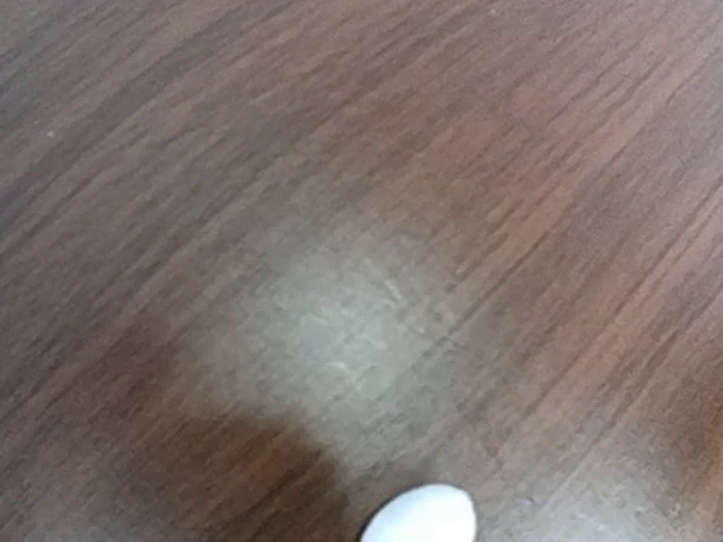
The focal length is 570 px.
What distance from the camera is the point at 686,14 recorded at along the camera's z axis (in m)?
0.142

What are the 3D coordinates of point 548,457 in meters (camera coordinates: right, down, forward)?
(0.036, 0.035, 0.102)

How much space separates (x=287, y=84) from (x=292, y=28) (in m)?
0.016

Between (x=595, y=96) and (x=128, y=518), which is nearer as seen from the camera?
(x=128, y=518)

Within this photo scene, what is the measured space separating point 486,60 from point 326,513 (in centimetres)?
10.3

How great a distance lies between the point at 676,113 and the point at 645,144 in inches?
0.66

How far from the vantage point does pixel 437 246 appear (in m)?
0.111

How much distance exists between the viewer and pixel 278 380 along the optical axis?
10.1cm

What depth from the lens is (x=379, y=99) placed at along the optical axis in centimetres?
11.9

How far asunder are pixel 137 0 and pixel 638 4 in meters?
0.133

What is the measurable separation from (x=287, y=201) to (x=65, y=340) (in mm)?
50

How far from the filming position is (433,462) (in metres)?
0.100

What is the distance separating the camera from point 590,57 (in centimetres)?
13.1

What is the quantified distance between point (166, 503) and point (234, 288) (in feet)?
0.136

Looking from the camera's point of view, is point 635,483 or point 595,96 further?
point 595,96

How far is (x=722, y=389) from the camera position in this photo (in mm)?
111

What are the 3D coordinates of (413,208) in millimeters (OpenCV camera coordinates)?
(10, -12, 113)

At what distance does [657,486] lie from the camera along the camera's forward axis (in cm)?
10.3

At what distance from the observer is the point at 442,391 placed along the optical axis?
4.08 inches

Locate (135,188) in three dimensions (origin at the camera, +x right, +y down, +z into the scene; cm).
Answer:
(-4.5, -1.7, 10.8)

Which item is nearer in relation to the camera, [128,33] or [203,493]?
[203,493]
